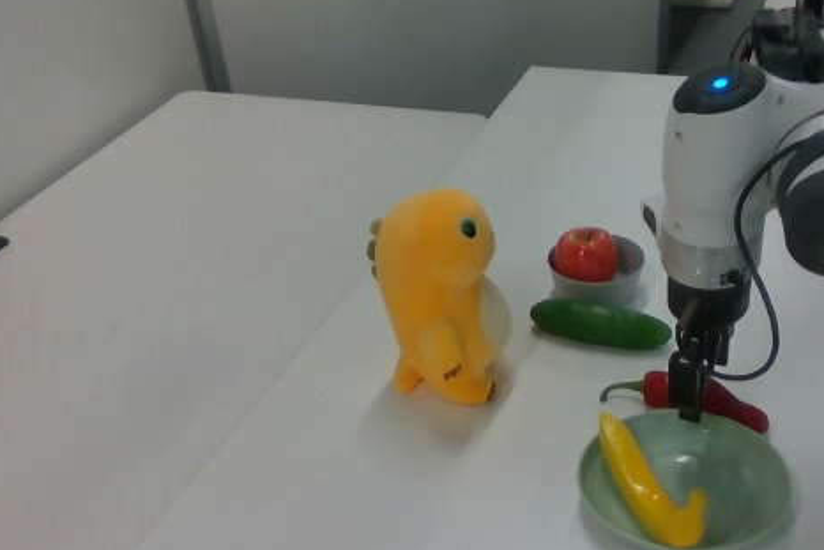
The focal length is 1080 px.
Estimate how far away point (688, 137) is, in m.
0.847
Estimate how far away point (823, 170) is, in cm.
81.4
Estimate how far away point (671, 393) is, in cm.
101.4
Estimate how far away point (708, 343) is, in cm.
100.5
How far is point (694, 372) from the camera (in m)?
0.981
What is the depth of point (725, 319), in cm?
97.5
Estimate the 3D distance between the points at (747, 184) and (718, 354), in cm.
27.7
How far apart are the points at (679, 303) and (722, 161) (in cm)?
16.9
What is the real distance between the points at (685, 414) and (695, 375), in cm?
7.8
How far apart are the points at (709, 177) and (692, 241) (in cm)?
6.9
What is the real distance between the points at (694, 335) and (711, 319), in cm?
2.6
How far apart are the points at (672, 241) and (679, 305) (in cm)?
7.6
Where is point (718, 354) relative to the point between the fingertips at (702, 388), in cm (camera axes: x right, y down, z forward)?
1.9, -3.4, 1.2
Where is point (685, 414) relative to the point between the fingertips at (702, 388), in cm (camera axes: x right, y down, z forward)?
-2.5, 2.5, -3.8
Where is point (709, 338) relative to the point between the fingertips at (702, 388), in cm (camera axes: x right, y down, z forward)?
-1.2, -4.9, -8.7
